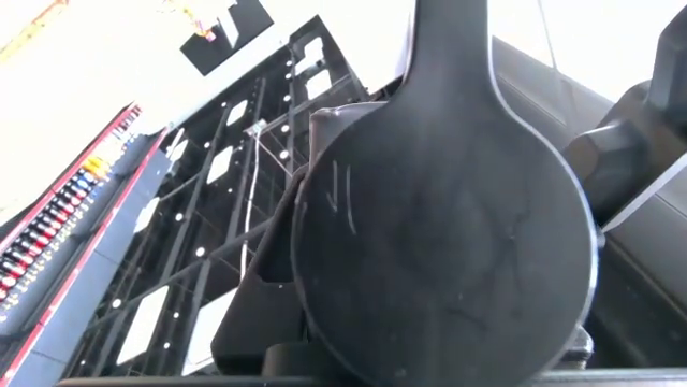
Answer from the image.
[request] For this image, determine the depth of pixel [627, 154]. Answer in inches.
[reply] 8.2 in
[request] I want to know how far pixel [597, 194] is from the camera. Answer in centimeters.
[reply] 21.5 cm
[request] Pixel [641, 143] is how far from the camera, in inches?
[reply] 8.2 in
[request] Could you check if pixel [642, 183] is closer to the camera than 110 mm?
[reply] no
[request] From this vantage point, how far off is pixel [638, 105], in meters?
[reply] 0.216 m
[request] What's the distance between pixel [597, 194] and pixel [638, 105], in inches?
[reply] 2.4 in
